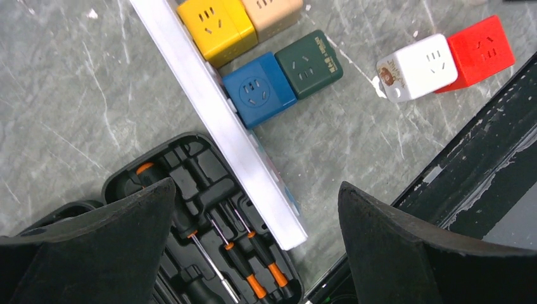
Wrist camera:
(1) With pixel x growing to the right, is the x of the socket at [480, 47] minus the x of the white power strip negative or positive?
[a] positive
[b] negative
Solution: [a]
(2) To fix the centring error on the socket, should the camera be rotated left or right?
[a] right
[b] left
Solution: [a]
